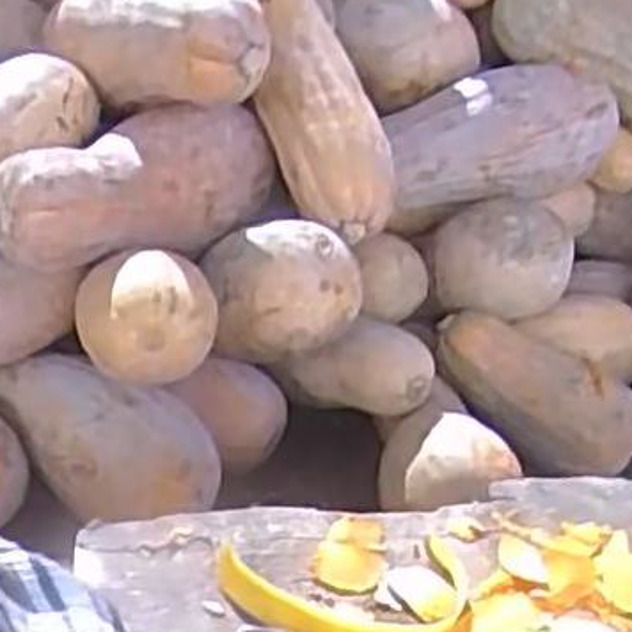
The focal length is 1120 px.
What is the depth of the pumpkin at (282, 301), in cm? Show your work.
Edge pixels: (206, 278), (362, 279)
Actual size: about 17.9 cm
Size in pixels = sqrt((362 - 206)^2 + (279 - 278)^2) = 156 px
Distance = focal length * actual size / size in pixels = 1120 * 17.9 / 156 = 128.5 cm
